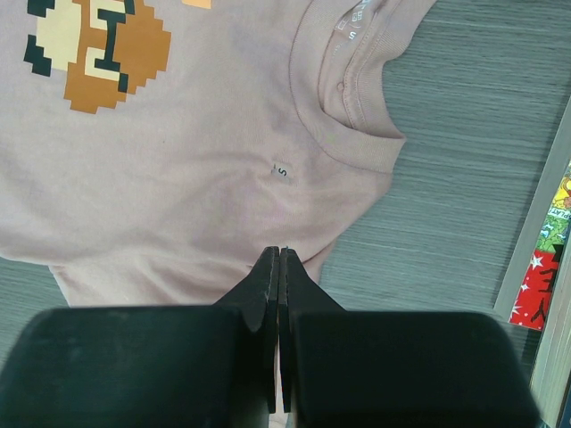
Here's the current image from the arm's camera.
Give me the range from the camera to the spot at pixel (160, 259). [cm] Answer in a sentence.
That's 26.4 cm.

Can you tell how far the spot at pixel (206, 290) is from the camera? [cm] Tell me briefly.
26.3 cm from the camera.

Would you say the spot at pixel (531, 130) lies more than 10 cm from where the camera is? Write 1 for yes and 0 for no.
1

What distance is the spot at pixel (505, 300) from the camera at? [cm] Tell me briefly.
Somewhere near 23.7 cm.

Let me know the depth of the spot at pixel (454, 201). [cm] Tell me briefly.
Somewhere near 24.3 cm.

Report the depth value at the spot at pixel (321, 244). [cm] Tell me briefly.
About 23.9 cm.

